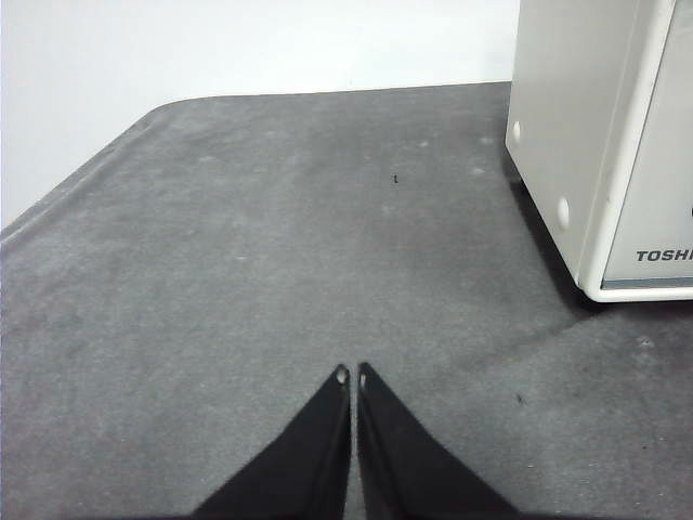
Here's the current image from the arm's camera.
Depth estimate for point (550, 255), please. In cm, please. Somewhere near 34.8cm.
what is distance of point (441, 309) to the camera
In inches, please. 12.2in from the camera.
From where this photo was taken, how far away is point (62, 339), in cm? Approximately 31.6cm.
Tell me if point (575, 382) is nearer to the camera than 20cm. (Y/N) N.
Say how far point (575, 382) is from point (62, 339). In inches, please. Estimated: 12.1in.
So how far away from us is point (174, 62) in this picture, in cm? Its depth is about 68.7cm.
